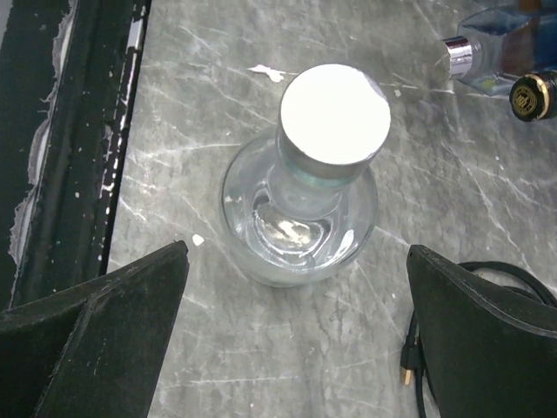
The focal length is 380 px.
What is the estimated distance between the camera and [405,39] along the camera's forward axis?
1.285 feet

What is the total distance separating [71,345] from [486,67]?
34.1cm

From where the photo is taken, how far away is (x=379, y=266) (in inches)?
13.40

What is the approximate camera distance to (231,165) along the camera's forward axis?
0.210m

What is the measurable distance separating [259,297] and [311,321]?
0.050 metres

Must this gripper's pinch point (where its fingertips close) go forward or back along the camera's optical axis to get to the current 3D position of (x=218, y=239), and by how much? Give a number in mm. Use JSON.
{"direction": "forward", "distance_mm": 191}

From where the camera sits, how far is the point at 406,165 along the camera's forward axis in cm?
36.2

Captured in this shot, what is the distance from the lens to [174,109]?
0.364 meters

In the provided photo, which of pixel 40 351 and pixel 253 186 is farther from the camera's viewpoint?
pixel 253 186

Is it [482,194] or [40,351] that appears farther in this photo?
[482,194]

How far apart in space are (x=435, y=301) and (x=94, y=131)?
33.8cm

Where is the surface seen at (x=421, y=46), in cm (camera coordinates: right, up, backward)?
(15.4, 17.4, -39.1)

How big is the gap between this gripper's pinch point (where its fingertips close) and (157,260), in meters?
0.051

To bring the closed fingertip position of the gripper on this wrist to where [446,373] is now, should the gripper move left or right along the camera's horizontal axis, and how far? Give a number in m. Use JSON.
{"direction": "right", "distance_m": 0.041}

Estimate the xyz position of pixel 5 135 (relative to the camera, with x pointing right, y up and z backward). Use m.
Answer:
(-0.237, 0.064, -0.346)

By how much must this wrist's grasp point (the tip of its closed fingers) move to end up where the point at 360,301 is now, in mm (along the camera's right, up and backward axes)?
(67, -65, -184)

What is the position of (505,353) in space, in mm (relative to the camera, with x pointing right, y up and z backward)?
(45, -28, -71)

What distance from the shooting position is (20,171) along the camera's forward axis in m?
0.340

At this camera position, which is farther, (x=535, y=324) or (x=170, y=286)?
(x=170, y=286)

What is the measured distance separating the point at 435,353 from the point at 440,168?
11.34 inches

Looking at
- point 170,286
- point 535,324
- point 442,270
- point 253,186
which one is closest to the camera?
point 535,324

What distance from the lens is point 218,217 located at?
0.344 metres

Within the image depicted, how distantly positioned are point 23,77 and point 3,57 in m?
0.027

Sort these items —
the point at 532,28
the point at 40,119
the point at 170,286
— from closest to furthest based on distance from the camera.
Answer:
the point at 170,286 → the point at 532,28 → the point at 40,119

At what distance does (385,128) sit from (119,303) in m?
0.087

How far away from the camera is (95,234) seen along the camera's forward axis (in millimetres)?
336

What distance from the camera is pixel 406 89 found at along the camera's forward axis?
0.379 meters
